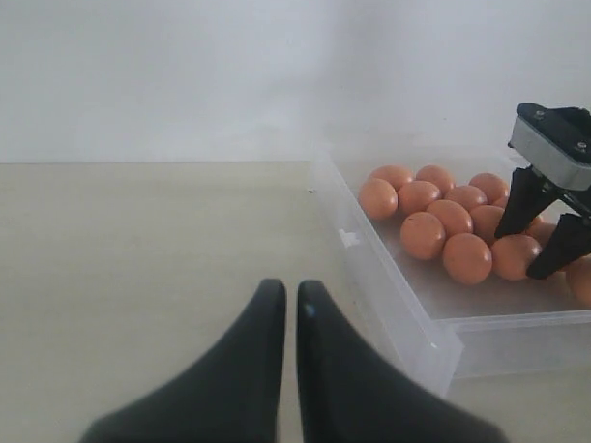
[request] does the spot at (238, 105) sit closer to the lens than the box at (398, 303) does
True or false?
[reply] False.
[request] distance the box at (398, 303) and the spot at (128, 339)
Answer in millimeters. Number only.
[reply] 210
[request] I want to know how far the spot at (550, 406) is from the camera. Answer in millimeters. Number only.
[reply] 327
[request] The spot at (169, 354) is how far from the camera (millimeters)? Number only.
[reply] 366
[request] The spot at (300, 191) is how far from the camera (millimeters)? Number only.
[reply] 602
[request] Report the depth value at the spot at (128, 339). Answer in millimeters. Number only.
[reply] 379
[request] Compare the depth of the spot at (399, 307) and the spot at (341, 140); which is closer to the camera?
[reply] spot at (399, 307)
